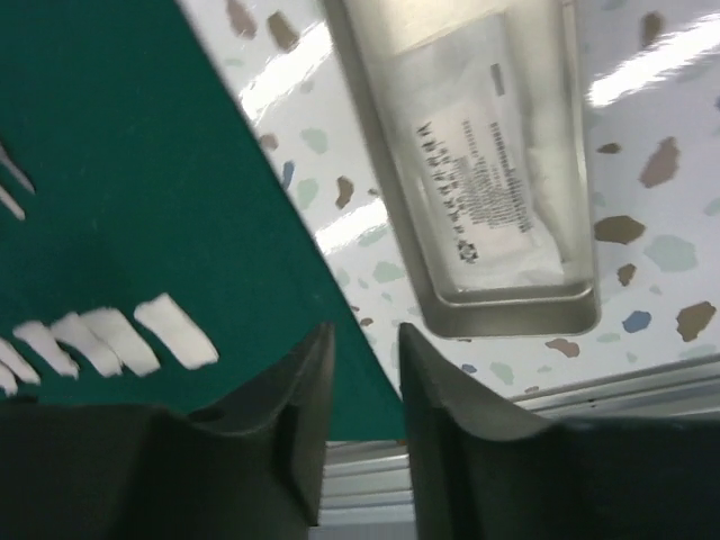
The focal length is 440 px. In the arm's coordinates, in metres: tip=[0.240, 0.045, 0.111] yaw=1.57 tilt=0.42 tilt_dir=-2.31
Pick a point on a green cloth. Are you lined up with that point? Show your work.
Green cloth: pixel (159, 199)
Spot straight below the gripper: (428, 206)
Offset right in the picture: about -0.175 m
Offset up in the picture: about -0.020 m
Picture right, in the arm's axes = (cos(yaw), sin(yaw)) = (cos(1.57), sin(1.57)) = (0.001, 1.000)
Picture up, in the arm's axes = (-sin(yaw), cos(yaw)) = (-1.000, 0.001)
Move = offset right * picture right + offset up * picture up = -0.175 * (0.001, 1.000) + (-0.020) * (-1.000, 0.001) = (0.020, -0.175) m
New position = tip + move = (0.240, 0.045) + (0.020, -0.175) = (0.260, -0.130) m
Distance to move = sqrt(0.020^2 + (-0.175)^2) = 0.176 m
Lined up (within 0.02 m)? 0.176 >= 0.02, so no
